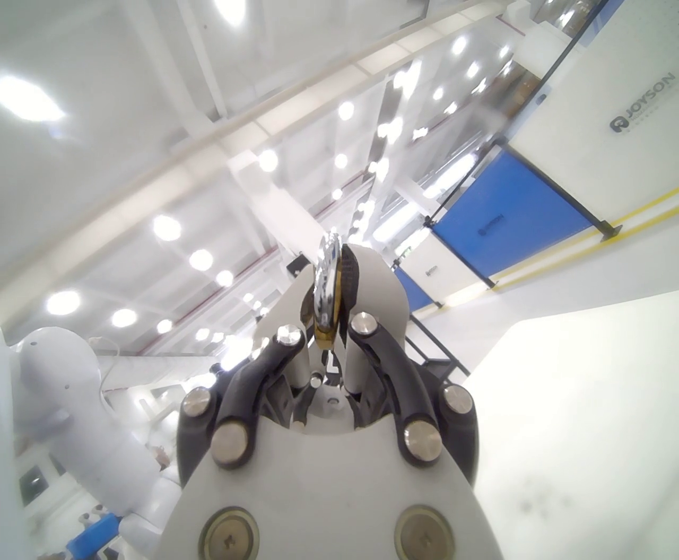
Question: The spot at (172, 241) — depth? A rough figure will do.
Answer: Roughly 2.94 metres

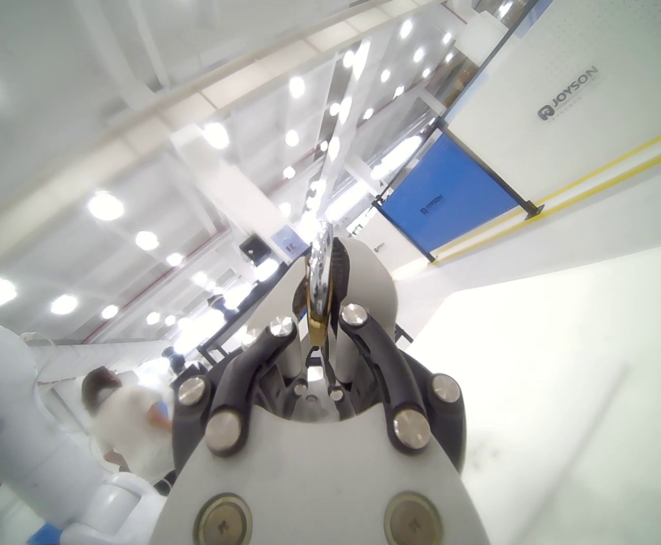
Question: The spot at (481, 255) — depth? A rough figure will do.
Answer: Roughly 2.33 metres

